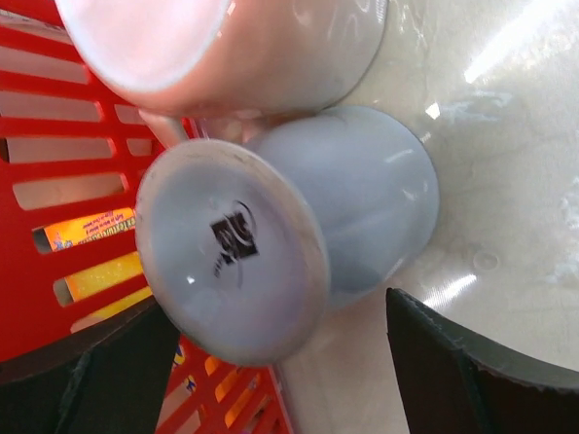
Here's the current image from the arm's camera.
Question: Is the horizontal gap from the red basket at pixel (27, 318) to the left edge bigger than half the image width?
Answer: no

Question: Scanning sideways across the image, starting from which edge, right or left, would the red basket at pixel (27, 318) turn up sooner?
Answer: left

